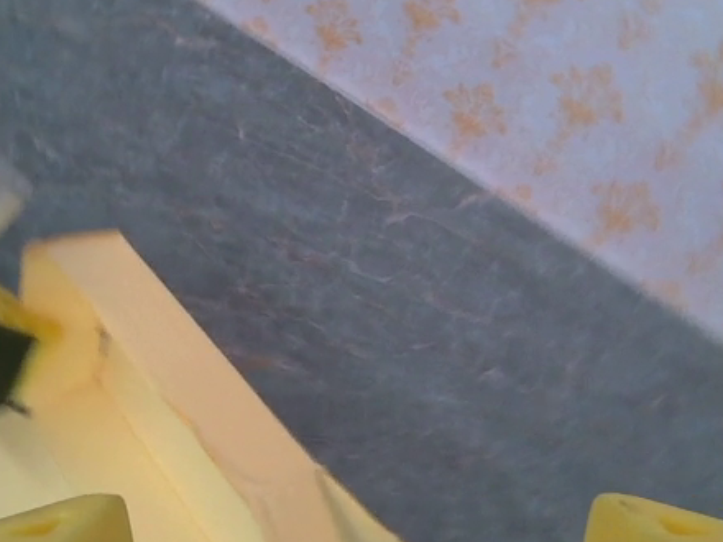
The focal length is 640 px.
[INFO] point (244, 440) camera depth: 22 cm
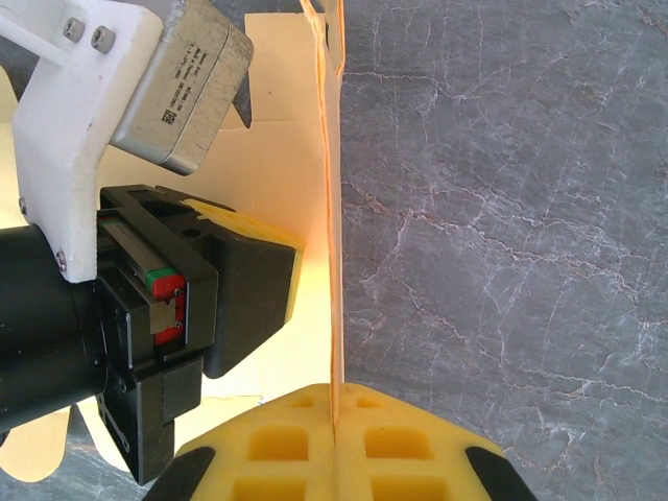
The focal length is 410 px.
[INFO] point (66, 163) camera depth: 10 cm
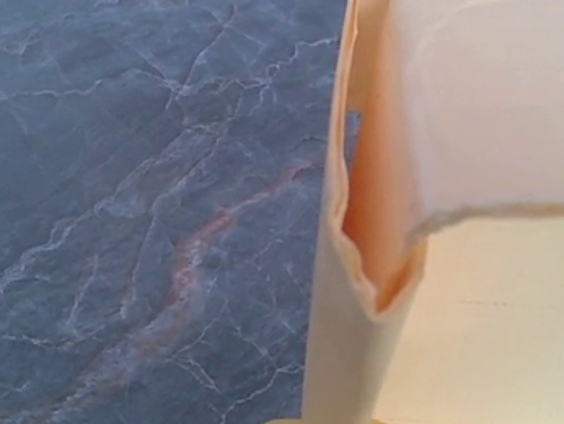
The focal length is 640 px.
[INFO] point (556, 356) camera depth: 11 cm
